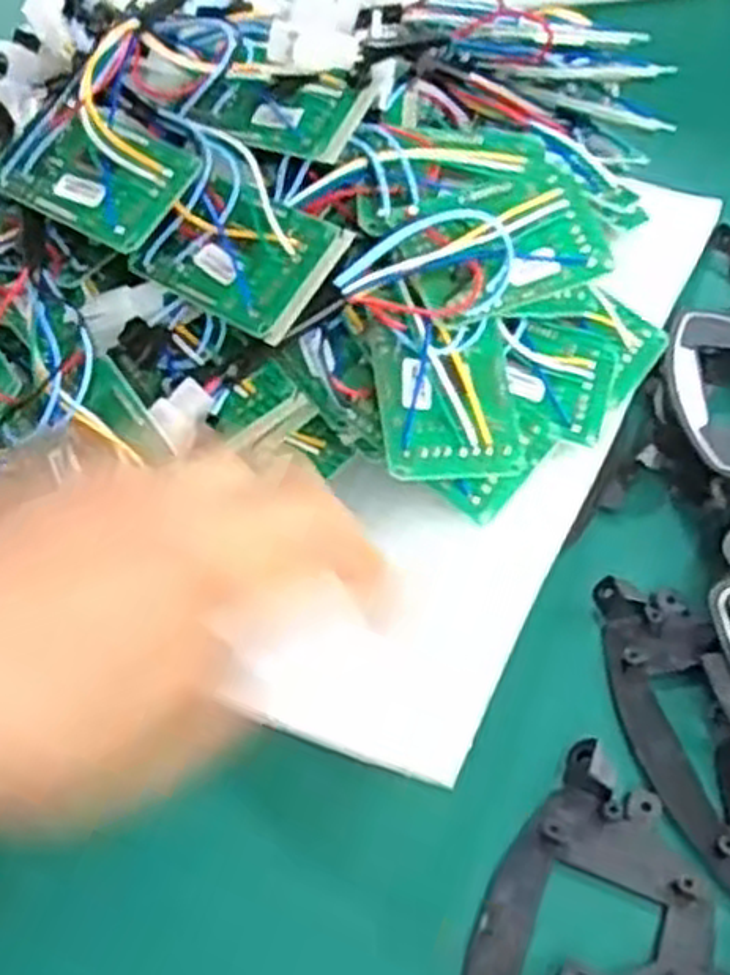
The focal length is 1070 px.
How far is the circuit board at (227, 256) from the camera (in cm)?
39.3
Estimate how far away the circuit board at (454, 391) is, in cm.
38.3
